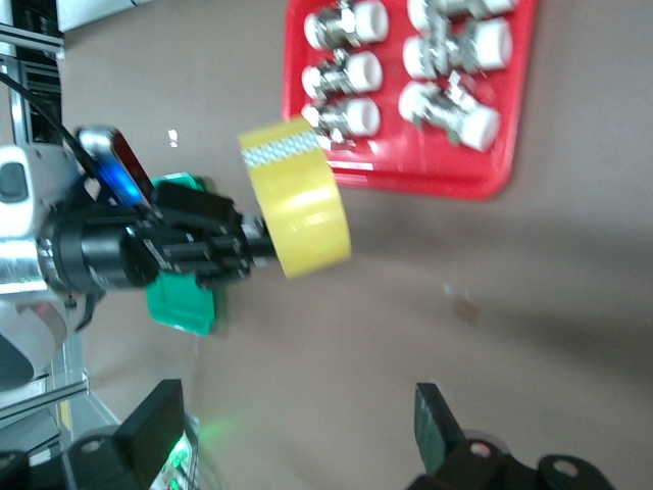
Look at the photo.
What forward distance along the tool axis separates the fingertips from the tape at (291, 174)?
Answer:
~94 millimetres
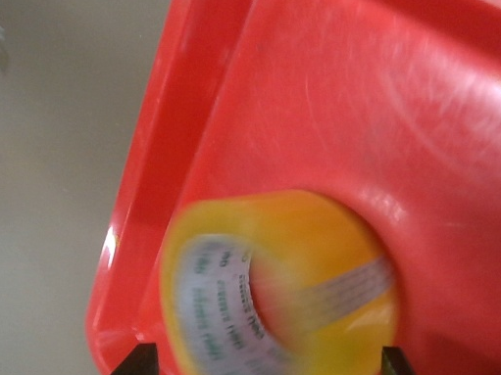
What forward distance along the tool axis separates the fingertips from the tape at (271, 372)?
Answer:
~27 millimetres
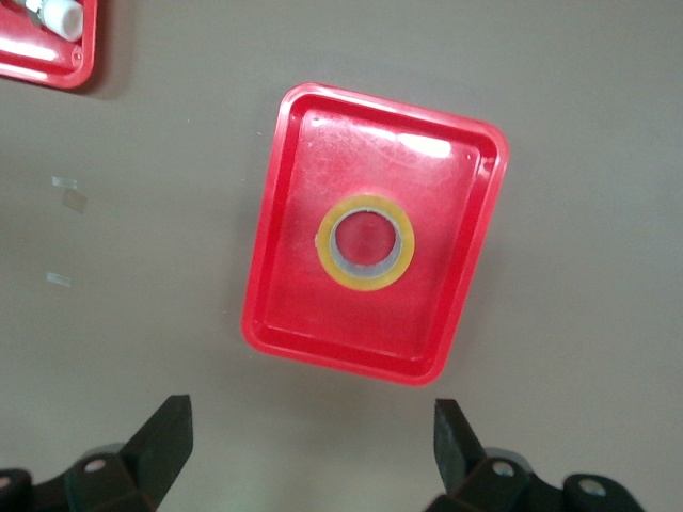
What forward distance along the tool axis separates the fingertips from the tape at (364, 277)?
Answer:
~317 millimetres
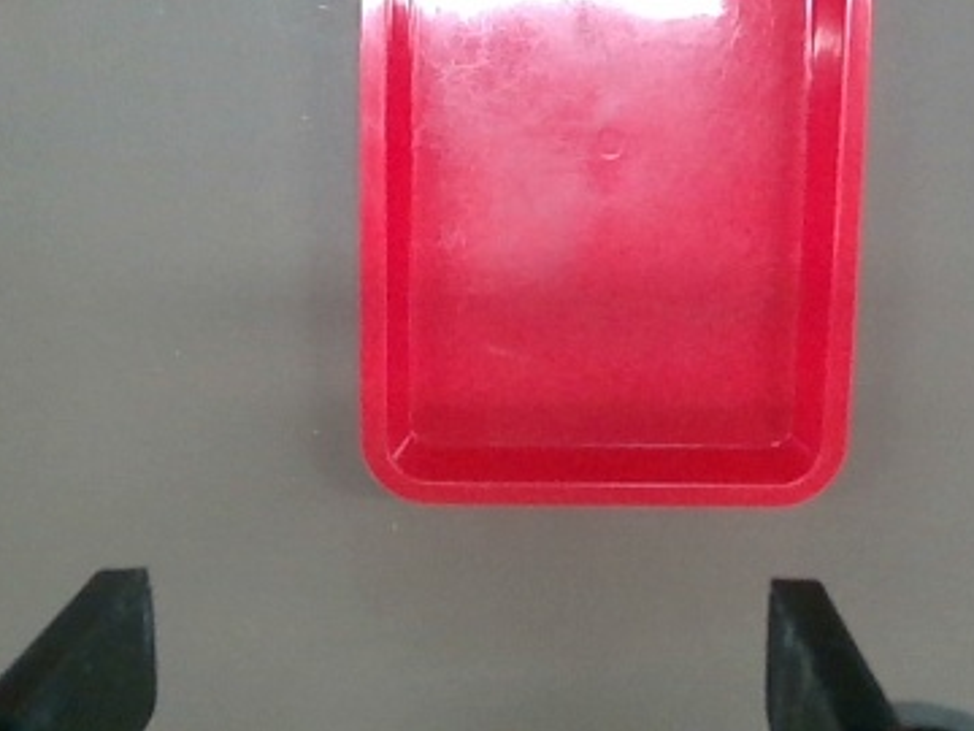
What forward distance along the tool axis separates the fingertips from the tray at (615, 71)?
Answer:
~420 millimetres
